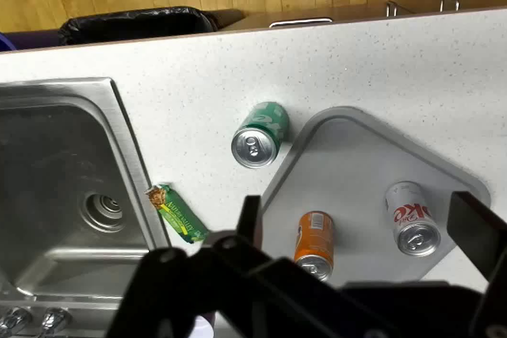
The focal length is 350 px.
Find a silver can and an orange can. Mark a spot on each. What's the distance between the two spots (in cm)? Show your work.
Silver can: at (410, 214), depth ≈ 46.3 cm
Orange can: at (316, 234), depth ≈ 52.7 cm
Offset across the image ≈ 12.5 cm
Depth offset = 52.7 - 46.3 = 6.4 cm
Distance = √(offset across the image² + depth offset²) = √(12.5² + 6.4²) = 14.0 cm
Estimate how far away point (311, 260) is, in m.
0.487
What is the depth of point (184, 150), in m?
0.542
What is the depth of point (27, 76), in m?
0.517
